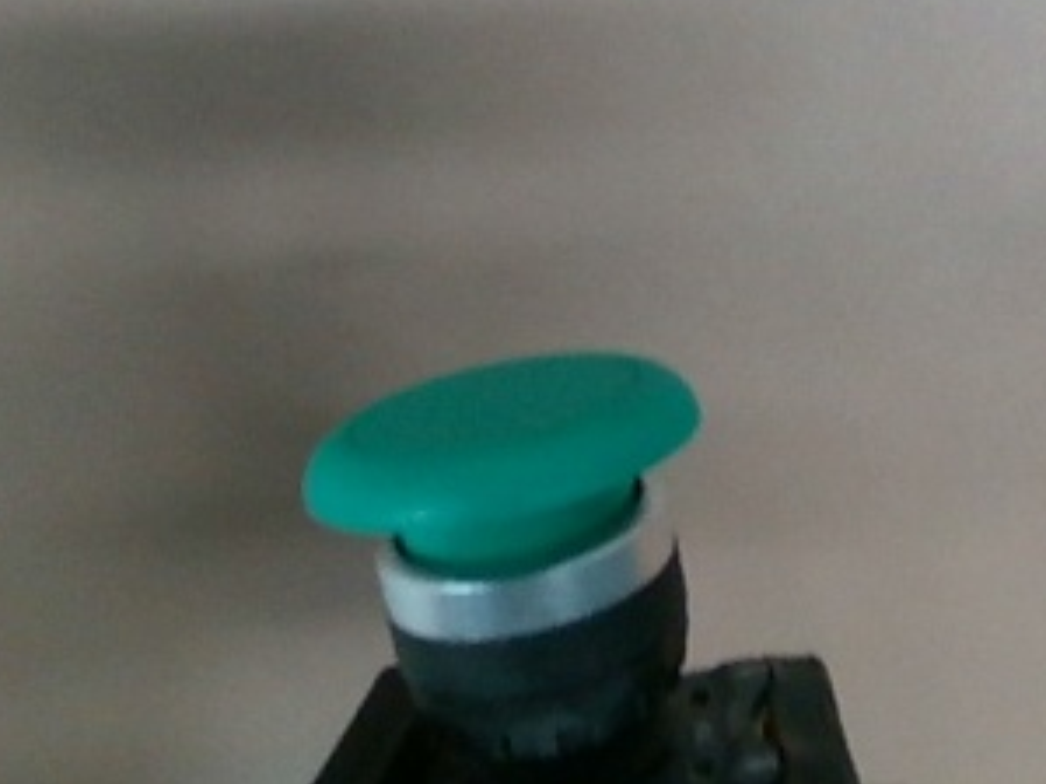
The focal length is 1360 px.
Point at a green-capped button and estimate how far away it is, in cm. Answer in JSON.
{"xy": [505, 467], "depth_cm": 12.0}
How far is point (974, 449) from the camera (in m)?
0.283
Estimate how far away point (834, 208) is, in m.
0.269
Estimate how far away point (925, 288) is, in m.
0.273
